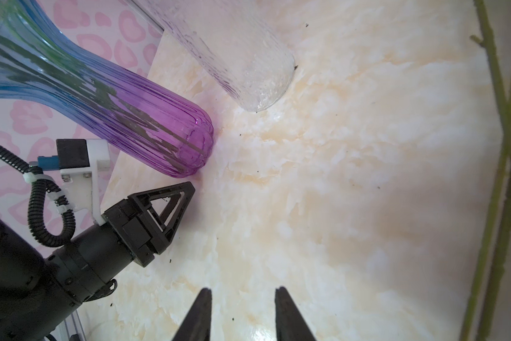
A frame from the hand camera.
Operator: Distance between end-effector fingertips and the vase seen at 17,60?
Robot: Approx. 262 mm.
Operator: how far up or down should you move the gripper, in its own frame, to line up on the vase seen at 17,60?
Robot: Up: 96 mm.
